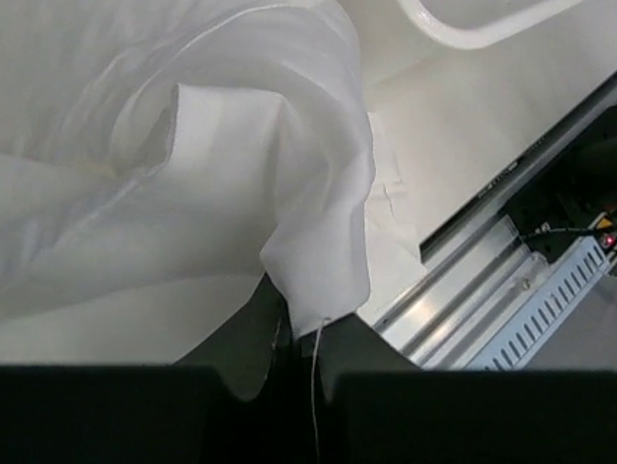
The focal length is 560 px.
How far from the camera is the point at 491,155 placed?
0.505m

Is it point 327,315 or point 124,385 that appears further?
point 327,315

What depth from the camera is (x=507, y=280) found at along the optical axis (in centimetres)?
49.3

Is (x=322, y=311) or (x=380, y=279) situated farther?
(x=380, y=279)

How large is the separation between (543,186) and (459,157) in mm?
90

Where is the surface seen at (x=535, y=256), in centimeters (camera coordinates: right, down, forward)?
(20.7, 2.2, 50.9)

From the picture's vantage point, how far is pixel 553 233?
512mm

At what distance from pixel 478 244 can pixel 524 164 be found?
0.099 m

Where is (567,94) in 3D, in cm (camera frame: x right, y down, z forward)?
(26.3, -14.0, 55.6)

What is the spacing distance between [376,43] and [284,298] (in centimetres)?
25.7

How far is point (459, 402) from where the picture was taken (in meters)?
0.033

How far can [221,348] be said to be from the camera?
86mm

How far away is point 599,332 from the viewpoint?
531 mm

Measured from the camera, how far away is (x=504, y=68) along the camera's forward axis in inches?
20.68

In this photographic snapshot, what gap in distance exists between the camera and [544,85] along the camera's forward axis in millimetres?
544

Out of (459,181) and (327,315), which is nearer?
(327,315)

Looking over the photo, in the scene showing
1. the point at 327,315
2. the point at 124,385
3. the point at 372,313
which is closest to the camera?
the point at 124,385

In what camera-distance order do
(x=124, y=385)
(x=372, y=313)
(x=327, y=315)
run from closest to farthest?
(x=124, y=385) → (x=327, y=315) → (x=372, y=313)

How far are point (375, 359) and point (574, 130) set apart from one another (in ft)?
1.794

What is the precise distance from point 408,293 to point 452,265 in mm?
51

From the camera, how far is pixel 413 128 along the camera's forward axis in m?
0.473

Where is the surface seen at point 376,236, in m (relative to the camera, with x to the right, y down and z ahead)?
(0.054, 0.003, 0.447)
